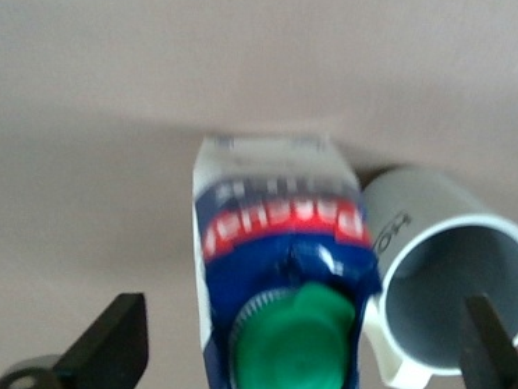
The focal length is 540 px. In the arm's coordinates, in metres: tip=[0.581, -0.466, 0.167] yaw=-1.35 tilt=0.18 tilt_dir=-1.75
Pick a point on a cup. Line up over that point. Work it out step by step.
Cup: pixel (446, 250)
Spot straight below the gripper: (300, 313)
Gap right in the picture ≈ 0.105 m
Gap up in the picture ≈ -0.044 m (measured in the arm's xy plane; from this camera angle, the point appears above the landing spot)
Picture right, in the arm's axes = (cos(yaw), sin(yaw)) = (cos(-1.35), sin(-1.35)) = (0.219, -0.976)
Picture up, in the arm's axes = (-sin(yaw), cos(yaw)) = (0.976, 0.219)
Move = gap right * picture right + gap up * picture up = 0.105 * (0.219, -0.976) + (-0.044) * (0.976, 0.219) = (-0.020, -0.112) m
Goal = tip + move = (0.581, -0.466) + (-0.020, -0.112) = (0.561, -0.578) m
Distance to move = sqrt((-0.020)^2 + (-0.112)^2) = 0.114 m
Lined up to begin with (within 0.02 m)? 0.114 >= 0.02, so no
